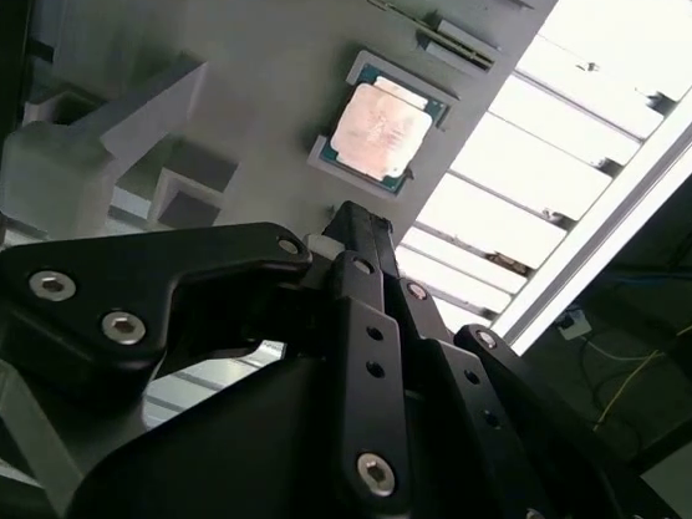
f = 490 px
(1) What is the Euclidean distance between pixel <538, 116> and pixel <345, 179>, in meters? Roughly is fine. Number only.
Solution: 0.11
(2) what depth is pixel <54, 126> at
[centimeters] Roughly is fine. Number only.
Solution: 14
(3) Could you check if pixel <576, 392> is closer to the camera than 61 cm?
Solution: no
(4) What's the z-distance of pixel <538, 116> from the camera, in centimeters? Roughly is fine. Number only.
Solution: 27
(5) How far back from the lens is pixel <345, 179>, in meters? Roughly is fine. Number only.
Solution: 0.27
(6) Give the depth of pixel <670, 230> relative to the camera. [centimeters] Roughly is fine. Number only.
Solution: 118
